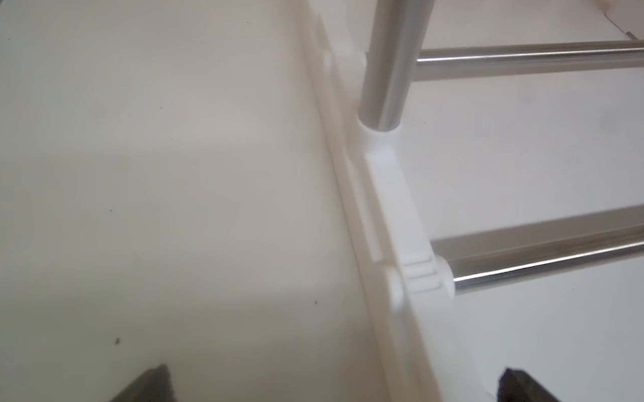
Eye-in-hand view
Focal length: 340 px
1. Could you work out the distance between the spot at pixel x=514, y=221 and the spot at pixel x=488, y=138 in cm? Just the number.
7
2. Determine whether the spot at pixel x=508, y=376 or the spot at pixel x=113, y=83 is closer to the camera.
spot at pixel x=508, y=376
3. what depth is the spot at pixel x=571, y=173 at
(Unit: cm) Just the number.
24
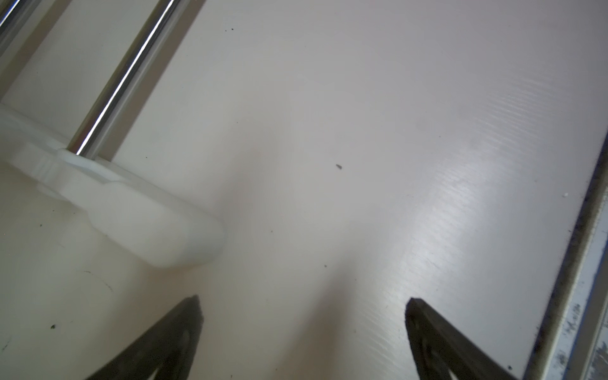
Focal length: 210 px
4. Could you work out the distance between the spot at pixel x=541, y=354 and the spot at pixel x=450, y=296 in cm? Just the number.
5
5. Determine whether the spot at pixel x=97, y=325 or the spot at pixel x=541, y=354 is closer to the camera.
spot at pixel x=541, y=354
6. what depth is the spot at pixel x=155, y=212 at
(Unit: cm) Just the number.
13
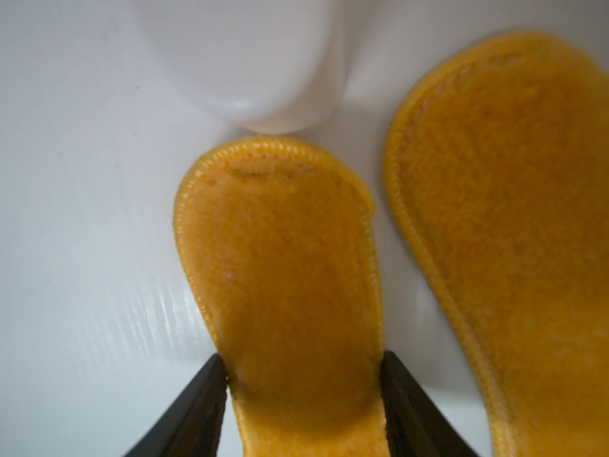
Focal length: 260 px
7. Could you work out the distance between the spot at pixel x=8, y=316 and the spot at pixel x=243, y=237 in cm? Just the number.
12
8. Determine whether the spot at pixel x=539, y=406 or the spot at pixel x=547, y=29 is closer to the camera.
spot at pixel x=547, y=29
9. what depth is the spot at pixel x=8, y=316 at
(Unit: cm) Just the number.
11
